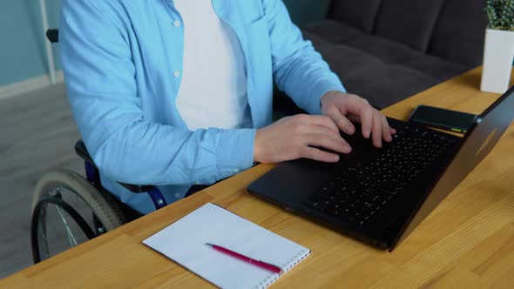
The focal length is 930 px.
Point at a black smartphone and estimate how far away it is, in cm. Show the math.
Pixel: (442, 118)
Edges: (411, 114), (473, 123)
Apparent span = sqrt((473 - 411)^2 + (123 - 114)^2) = 63 px
Physical span ≈ 13.9 cm
Distance = focal length * physical span / apparent span = 930 * 13.9 / 63 = 205.2 cm
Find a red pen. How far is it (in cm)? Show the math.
Pixel: (246, 258)
Edges: (206, 244), (281, 272)
Apparent span = sqrt((281 - 206)^2 + (272 - 244)^2) = 80 px
Physical span ≈ 13.5 cm
Distance = focal length * physical span / apparent span = 930 * 13.5 / 80 = 156.9 cm
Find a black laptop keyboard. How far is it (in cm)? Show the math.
Pixel: (381, 175)
Edges: (325, 211), (445, 135)
Apparent span = sqrt((445 - 325)^2 + (211 - 135)^2) = 142 px
Physical span ≈ 27.2 cm
Distance = focal length * physical span / apparent span = 930 * 27.2 / 142 = 178.1 cm
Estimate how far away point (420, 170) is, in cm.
179.6
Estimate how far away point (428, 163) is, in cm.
182.1
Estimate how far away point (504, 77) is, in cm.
221.1
